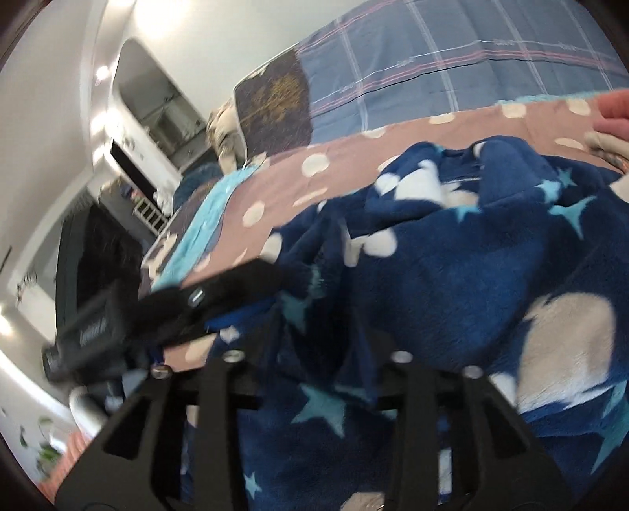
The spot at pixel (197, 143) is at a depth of 317 centimetres.
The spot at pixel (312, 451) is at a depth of 11 centimetres.
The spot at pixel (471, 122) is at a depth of 40 centimetres.
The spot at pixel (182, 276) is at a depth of 58 centimetres.
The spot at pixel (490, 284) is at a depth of 13 centimetres.
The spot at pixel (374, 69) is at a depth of 64 centimetres.
